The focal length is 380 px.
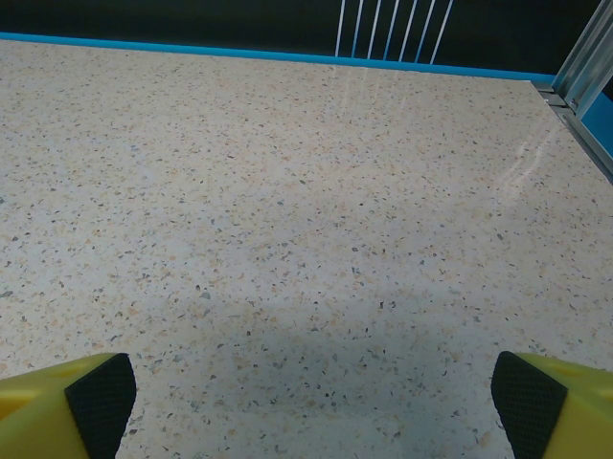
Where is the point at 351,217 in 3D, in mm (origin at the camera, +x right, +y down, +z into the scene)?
(29, -10, 245)

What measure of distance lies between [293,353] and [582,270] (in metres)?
0.189

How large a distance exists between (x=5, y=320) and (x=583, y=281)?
31.9 centimetres

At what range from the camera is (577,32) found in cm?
39.8

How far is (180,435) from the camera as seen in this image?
15.5cm

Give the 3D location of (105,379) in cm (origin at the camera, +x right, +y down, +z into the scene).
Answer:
(-4.5, 3.2, 8.2)

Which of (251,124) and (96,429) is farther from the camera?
(251,124)

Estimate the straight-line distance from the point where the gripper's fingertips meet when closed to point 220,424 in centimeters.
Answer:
9.0

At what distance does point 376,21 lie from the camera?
0.388m

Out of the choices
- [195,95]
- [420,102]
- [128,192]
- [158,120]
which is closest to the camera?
[128,192]

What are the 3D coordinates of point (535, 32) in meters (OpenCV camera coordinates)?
(0.244, -0.216, 0.397)

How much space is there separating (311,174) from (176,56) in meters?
0.214

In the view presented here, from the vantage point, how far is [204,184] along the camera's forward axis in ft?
0.836

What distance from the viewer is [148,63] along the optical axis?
357 mm

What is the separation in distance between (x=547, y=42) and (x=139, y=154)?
0.433m

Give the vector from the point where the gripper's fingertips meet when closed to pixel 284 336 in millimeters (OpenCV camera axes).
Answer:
(-13, 17, 95)

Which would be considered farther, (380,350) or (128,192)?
(128,192)

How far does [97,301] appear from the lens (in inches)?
7.55

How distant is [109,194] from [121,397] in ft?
0.612

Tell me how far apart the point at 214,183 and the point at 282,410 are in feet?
0.507

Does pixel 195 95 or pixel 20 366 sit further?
pixel 195 95

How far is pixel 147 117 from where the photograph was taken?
0.300m

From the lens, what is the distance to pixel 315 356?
0.600ft

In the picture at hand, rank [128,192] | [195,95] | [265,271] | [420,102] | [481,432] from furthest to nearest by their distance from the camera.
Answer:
[420,102]
[195,95]
[128,192]
[265,271]
[481,432]

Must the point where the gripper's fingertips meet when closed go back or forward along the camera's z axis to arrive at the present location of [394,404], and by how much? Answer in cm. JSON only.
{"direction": "forward", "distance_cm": 7.8}

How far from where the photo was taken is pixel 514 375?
8.4cm

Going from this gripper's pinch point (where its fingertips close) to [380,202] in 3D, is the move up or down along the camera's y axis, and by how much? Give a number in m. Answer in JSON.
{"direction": "up", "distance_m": 0.056}
